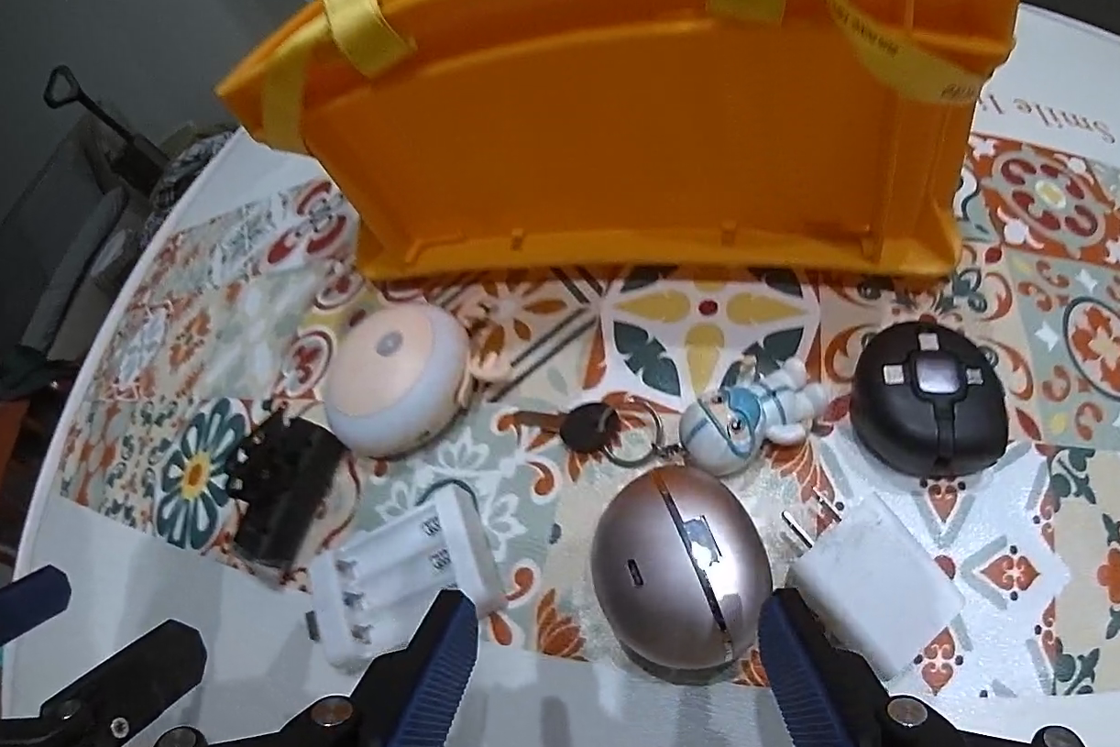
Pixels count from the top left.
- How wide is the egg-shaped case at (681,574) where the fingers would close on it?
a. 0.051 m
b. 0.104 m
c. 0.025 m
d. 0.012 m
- a. 0.051 m
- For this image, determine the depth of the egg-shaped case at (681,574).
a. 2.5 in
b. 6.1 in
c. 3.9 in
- b. 6.1 in
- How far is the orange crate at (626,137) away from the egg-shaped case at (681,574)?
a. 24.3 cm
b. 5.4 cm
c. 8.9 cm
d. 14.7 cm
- d. 14.7 cm
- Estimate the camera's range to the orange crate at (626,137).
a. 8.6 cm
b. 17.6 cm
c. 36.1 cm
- b. 17.6 cm
